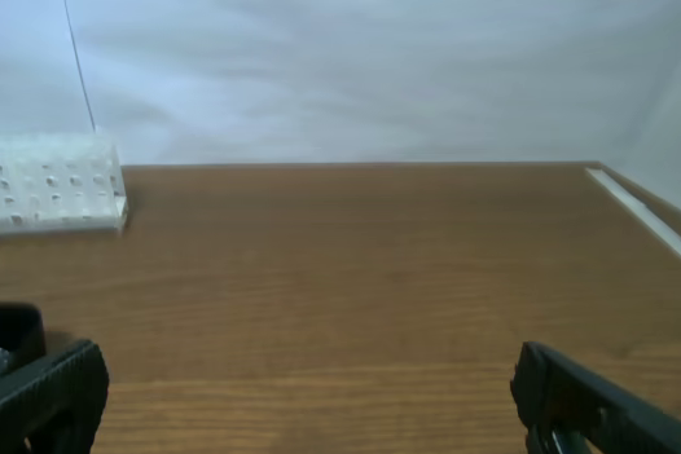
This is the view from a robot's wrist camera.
1. Distance of the rack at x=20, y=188 from the gripper fingertips? Give it in cm.
43.5 centimeters.
